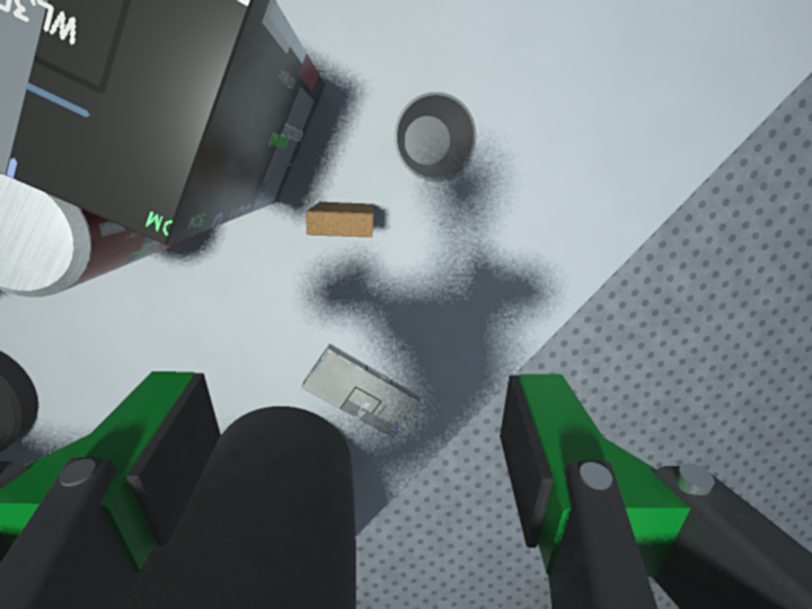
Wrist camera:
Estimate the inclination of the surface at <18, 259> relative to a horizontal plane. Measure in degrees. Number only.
0
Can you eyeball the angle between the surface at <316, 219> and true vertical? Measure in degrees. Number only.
89
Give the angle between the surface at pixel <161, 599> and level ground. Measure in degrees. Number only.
90
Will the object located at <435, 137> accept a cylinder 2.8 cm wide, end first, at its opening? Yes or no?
Yes.
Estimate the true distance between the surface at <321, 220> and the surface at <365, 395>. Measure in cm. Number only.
15.2
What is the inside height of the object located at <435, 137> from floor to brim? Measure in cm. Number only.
4.0
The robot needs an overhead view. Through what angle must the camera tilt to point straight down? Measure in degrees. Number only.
18
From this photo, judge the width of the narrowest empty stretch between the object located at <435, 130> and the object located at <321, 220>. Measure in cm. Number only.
3.1
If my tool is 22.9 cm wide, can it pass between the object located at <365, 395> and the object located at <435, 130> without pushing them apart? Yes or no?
No.
